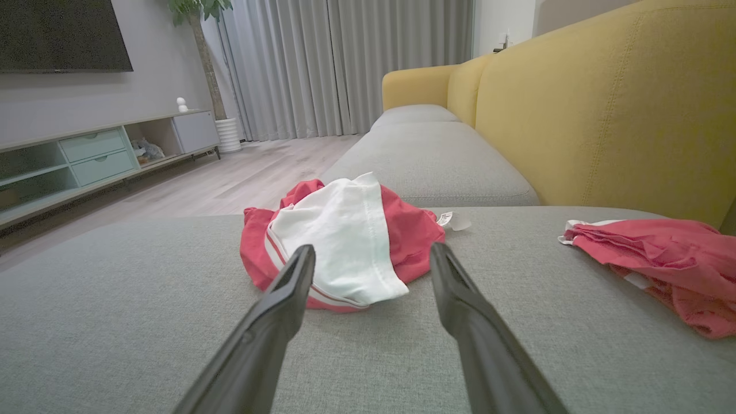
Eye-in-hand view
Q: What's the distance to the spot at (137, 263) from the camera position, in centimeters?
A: Around 36.6 centimeters.
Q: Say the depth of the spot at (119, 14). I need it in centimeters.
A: It's 217.7 centimeters away.
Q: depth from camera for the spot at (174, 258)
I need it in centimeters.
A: It's 36.5 centimeters away.
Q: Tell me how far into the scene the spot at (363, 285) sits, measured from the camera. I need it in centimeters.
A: The depth is 22.2 centimeters.
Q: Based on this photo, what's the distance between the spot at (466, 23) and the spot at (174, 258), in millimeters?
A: Approximately 3708 millimeters.
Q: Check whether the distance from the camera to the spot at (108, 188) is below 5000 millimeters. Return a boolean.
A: true
